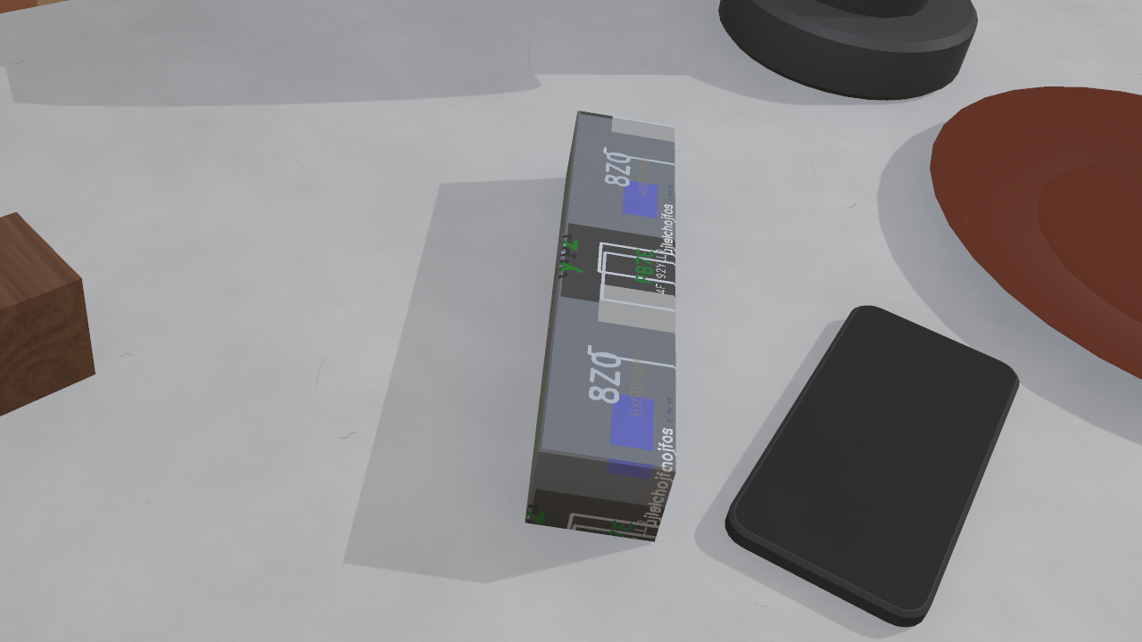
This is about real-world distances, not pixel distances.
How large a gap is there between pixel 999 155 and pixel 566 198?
246mm

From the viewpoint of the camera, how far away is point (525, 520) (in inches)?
15.65

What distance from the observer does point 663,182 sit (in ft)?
1.63

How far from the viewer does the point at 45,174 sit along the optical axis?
0.50 metres

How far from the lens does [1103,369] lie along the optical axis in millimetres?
506

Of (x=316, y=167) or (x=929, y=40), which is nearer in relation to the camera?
(x=316, y=167)

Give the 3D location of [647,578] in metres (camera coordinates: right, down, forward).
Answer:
(0.024, 0.082, 0.390)

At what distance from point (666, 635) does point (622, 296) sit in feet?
0.40

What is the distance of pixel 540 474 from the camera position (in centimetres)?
38.3

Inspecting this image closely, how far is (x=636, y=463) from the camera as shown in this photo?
0.38 m

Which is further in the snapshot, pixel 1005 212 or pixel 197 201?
pixel 1005 212

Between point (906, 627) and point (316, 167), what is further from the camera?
point (316, 167)

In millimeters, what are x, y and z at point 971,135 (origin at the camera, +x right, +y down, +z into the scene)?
(199, -93, 610)

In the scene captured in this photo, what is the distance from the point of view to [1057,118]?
2.104 feet

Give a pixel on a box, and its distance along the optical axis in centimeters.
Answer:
[610, 337], 42.0 centimeters

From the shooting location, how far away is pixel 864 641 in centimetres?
38.4

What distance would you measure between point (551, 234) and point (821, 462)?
0.16 meters

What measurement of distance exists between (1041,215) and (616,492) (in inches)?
12.01
